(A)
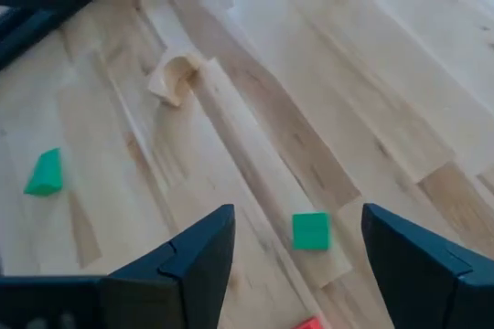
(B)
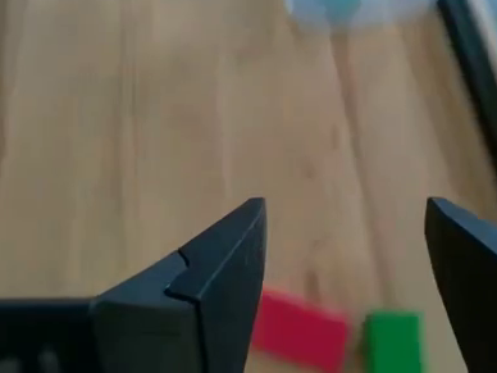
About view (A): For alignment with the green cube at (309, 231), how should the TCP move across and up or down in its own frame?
right: 2.0 cm and down: 8.5 cm
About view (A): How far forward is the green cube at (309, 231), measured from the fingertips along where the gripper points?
11.9 cm
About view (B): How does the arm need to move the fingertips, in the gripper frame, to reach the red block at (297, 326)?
left: 1.8 cm, down: 11.8 cm and forward: 8.1 cm
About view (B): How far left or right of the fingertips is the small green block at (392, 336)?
right: 3.3 cm
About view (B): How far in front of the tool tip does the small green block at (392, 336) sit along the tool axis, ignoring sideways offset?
7.6 cm
